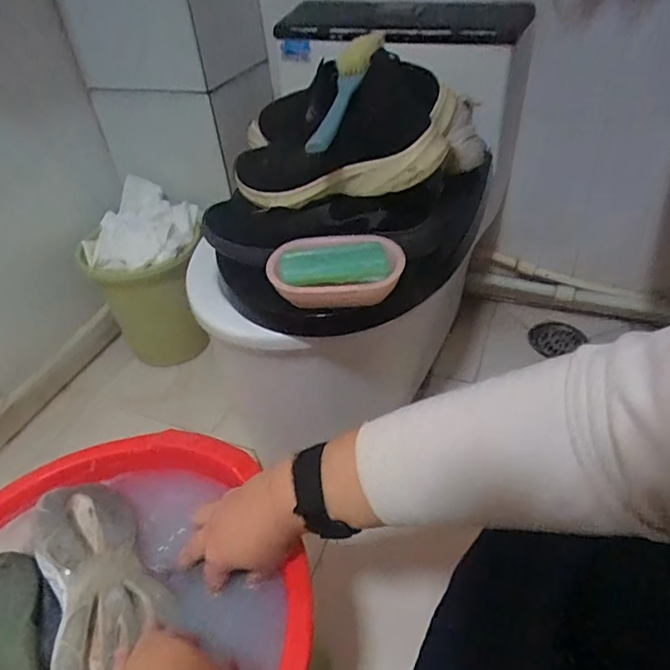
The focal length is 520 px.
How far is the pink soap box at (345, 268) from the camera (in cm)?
57.8
